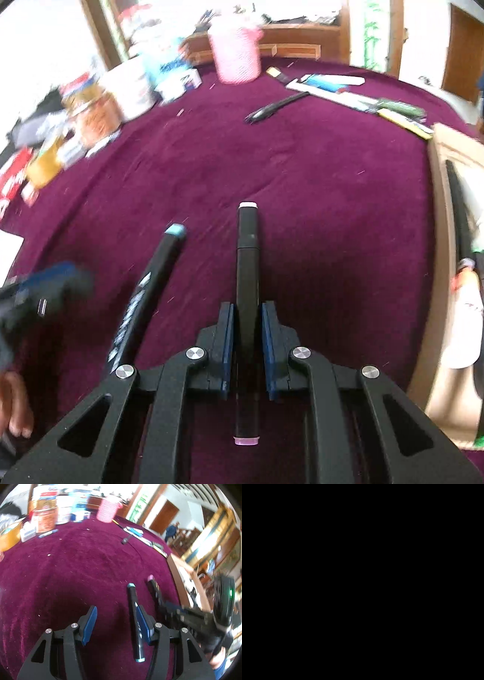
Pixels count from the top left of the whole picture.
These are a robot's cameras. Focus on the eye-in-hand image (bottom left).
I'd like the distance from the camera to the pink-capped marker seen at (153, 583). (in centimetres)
20.5

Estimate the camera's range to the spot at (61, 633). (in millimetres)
66

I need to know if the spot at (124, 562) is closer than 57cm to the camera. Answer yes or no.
yes

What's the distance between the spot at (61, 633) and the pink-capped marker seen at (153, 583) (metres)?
0.200

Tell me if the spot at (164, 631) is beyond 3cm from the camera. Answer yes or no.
yes

